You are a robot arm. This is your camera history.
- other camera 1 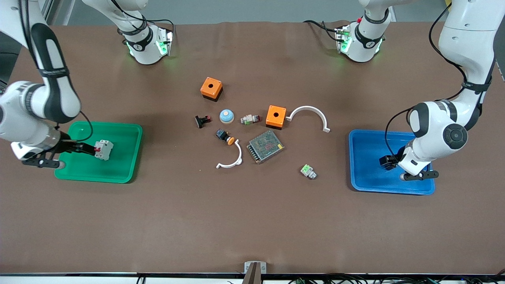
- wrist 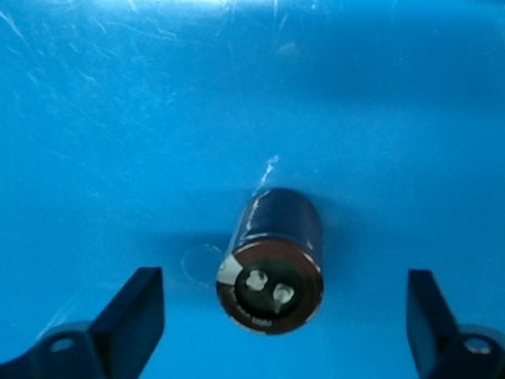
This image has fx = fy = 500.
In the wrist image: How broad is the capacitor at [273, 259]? 2.9 centimeters
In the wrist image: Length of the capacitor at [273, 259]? 4.8 centimeters
